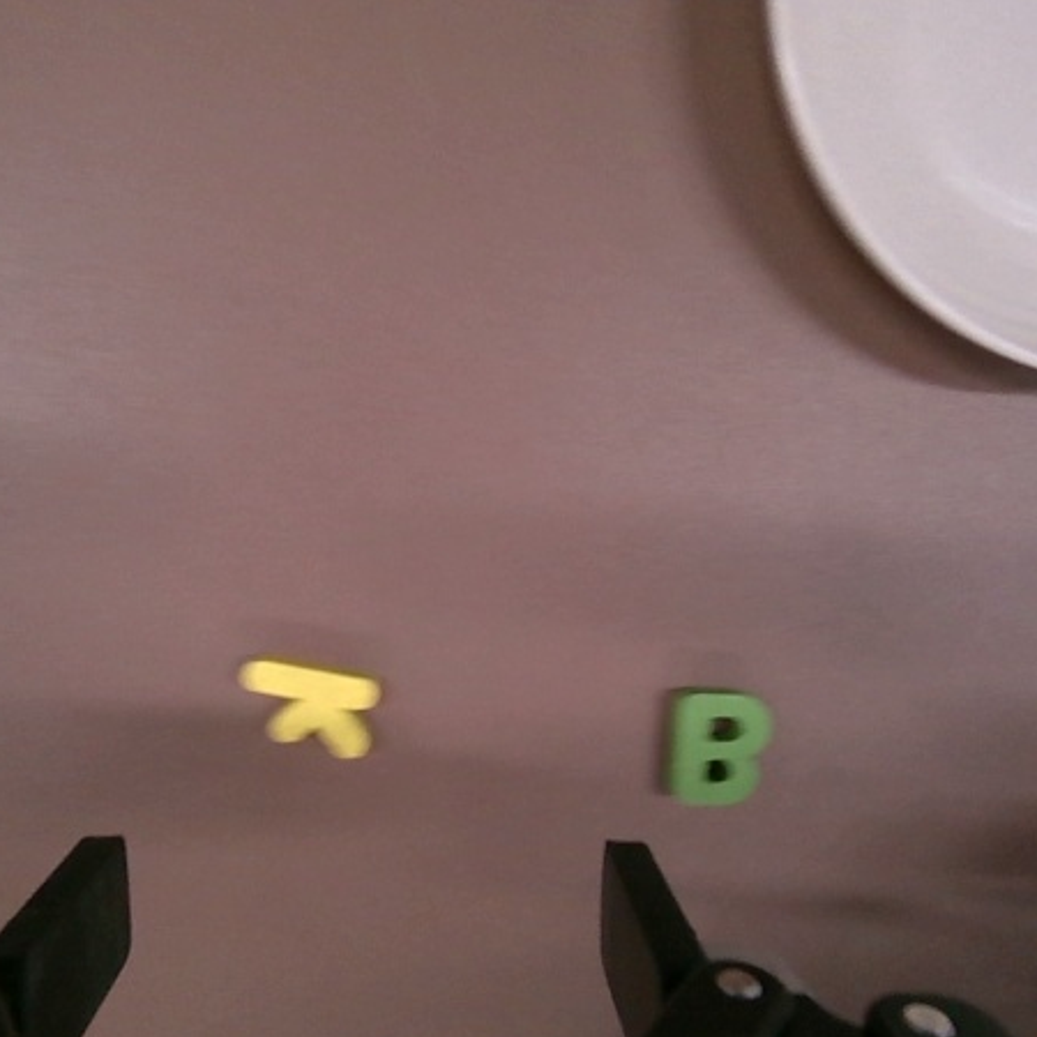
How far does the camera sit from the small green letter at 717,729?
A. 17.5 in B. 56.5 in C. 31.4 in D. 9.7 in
D
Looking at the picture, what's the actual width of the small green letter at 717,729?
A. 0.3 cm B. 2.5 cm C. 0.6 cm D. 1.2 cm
B
